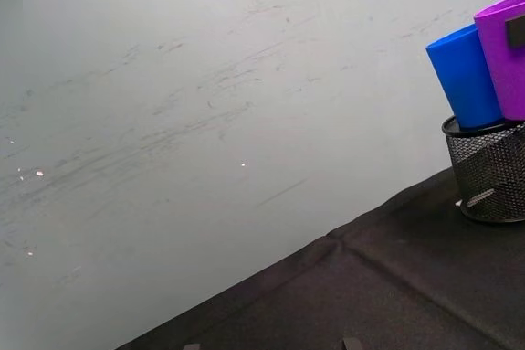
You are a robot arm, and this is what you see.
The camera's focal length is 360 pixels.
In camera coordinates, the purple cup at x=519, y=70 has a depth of 28.1 centimetres.
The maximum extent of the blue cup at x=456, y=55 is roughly 8.4 centimetres.
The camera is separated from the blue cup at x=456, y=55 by 29.8 centimetres.
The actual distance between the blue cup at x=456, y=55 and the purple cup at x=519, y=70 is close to 4.8 centimetres.
